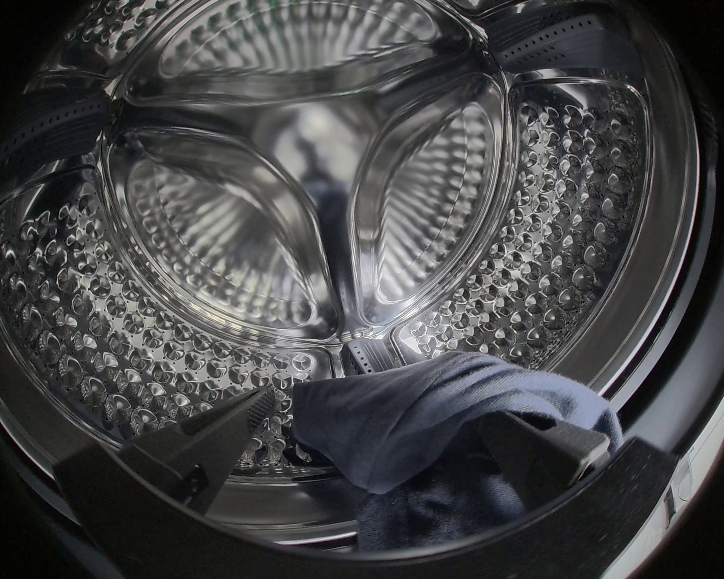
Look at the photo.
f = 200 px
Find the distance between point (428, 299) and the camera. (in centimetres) 29.4
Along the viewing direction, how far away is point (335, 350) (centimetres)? 27.8
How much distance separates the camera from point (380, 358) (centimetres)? 23.2
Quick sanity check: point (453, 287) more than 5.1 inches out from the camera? yes
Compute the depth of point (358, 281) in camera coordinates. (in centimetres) 23.8
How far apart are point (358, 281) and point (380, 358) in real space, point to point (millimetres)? 99
